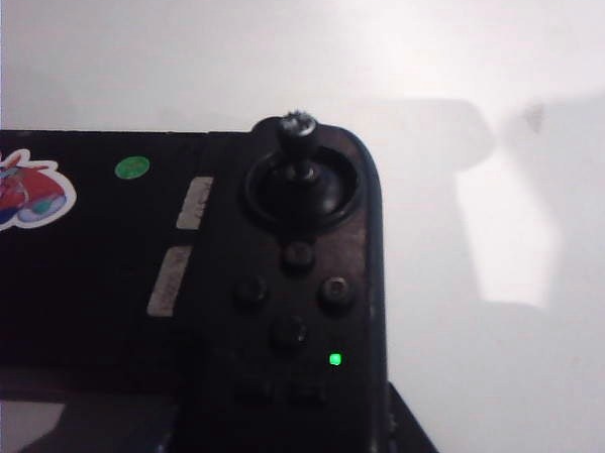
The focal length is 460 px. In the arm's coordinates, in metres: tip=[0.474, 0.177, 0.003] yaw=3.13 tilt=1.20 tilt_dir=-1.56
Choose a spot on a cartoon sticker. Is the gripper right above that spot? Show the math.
Cartoon sticker: at (36, 195)
Going straight down, the gripper lands at: (286, 388)
Error right in the picture ≈ -0.077 m
Error up in the picture ≈ 0.054 m
Picture right, in the arm's axes = (cos(yaw), sin(yaw)) = (cos(3.13), sin(3.13)) = (-1.000, 0.012)
Picture up, in the arm's axes = (-sin(yaw), cos(yaw)) = (-0.012, -1.000)
Move = error right × picture right + error up × picture up = -0.077 × (-1.000, 0.012) + 0.054 × (-0.012, -1.000) = (0.076, -0.055) m
Goal = tip + move = (0.474, 0.177) + (0.076, -0.055) = (0.550, 0.122) m
Length of the move = √(0.076² + (-0.055)²) = 0.094 m
Lined up (within 0.02 m)? 0.094 ≥ 0.02, so no
